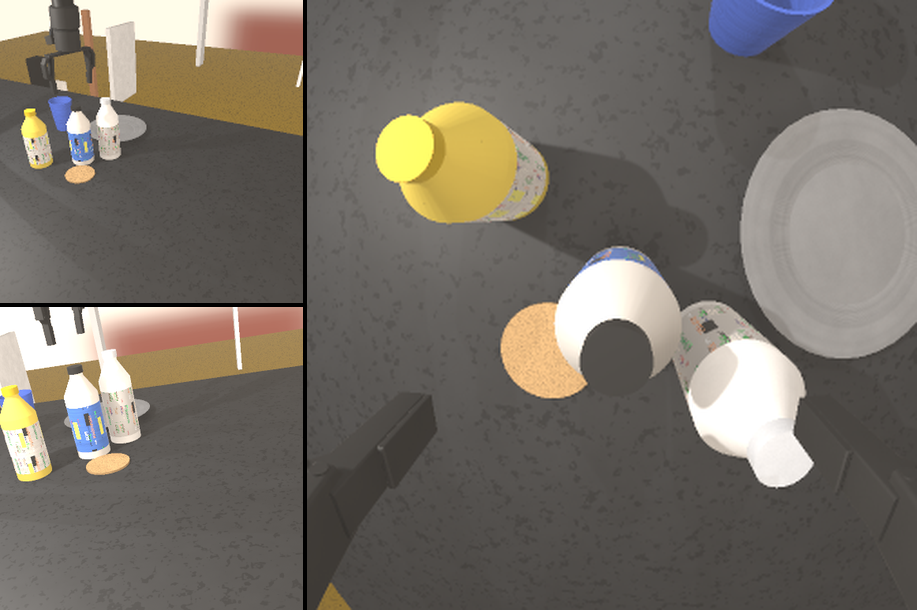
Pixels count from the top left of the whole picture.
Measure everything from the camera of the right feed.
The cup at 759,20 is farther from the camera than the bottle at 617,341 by 5 centimeters.
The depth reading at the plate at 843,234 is 33 centimeters.
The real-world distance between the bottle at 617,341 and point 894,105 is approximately 36 centimeters.
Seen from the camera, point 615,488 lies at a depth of 39 centimeters.
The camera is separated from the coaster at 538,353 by 36 centimeters.
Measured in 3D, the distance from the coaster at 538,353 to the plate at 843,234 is 29 centimeters.
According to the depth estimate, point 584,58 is 31 centimeters from the camera.
